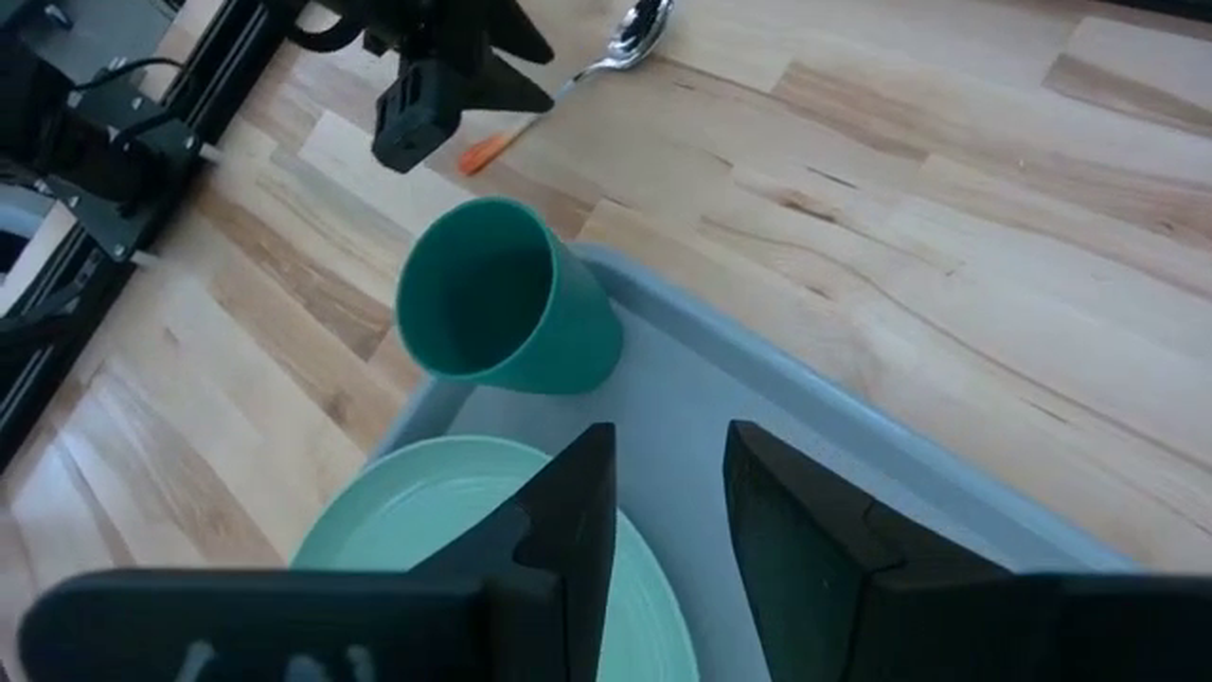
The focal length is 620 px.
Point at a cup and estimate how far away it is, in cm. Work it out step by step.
Position in the image: (506, 321)
Endpoints: (402, 275), (613, 312)
Span in the image = sqrt((613 - 402)**2 + (312 - 275)**2) = 214 px
Actual span ~ 9.8 cm
Distance = focal length * actual span / span in the image = 620 * 9.8 / 214 = 28.4 cm
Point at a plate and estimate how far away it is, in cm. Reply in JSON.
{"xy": [430, 489], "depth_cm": 34.8}
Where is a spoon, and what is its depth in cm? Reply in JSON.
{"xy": [641, 27], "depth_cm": 37.8}
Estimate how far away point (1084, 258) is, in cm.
26.2
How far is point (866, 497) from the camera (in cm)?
7.5
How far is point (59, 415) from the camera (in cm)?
52.6
